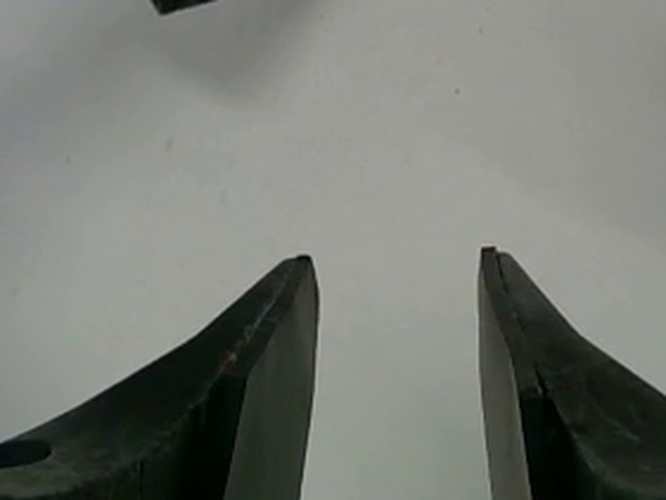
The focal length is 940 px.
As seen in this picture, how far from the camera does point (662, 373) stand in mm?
258

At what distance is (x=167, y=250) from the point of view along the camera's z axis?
1.206 feet

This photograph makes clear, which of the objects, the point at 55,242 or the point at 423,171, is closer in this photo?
the point at 423,171

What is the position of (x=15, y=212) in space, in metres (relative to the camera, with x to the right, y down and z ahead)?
(-0.136, -0.017, 0.420)

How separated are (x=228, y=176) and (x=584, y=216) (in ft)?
0.456

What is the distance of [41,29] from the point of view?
16.54 inches

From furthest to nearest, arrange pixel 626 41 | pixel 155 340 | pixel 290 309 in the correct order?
pixel 155 340, pixel 626 41, pixel 290 309

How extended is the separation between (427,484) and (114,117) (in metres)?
0.195

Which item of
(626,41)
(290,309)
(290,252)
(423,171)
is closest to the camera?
(290,309)

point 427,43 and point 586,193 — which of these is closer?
point 586,193

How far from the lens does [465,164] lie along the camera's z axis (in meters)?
0.297

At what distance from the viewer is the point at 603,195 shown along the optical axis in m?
0.270

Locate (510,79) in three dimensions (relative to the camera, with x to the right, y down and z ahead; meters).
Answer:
(0.056, -0.054, 0.289)

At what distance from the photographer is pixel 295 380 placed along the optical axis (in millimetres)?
126

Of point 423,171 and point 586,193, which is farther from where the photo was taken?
point 423,171

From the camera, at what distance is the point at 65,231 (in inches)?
15.80

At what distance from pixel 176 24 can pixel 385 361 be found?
161mm

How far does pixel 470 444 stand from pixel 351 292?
0.209 feet

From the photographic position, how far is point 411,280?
1.004ft

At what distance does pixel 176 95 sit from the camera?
1.214ft

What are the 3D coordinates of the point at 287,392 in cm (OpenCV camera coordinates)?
(-0.5, 1.7, 11.9)

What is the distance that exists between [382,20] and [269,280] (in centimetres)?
20.7
